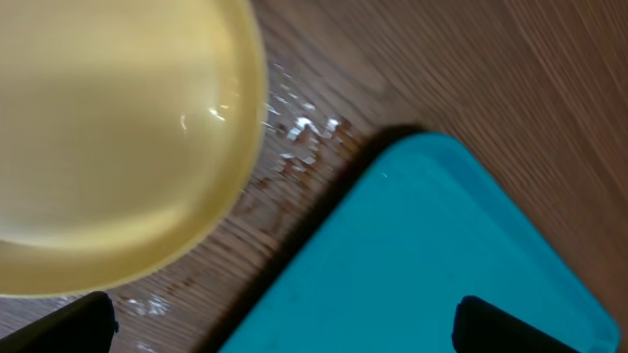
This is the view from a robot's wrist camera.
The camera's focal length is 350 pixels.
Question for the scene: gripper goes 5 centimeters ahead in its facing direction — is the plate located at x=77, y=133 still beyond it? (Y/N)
Y.
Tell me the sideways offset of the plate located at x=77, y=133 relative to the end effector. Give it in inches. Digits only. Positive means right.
-4
